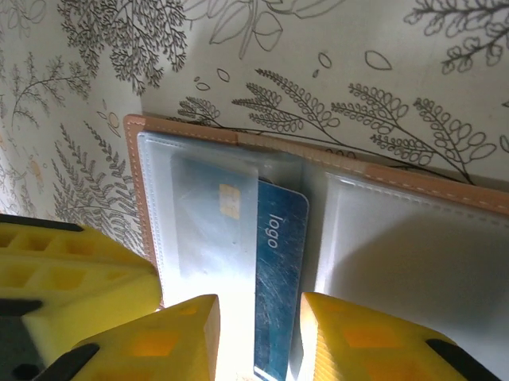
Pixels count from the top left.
Q: How far is the blue card at pixel (x=280, y=263) laterally from where the fingertips are?
A: Just about 0.7cm right.
Q: The blue card at pixel (x=280, y=263): how far above or below the gripper axis, as the wrist camera sees it?
A: Shift 0.8cm up to line up.
Q: How much more must the gripper move forward for its fingers to be level with the blue card at pixel (x=280, y=263)?
A: That'd be 1.2cm.
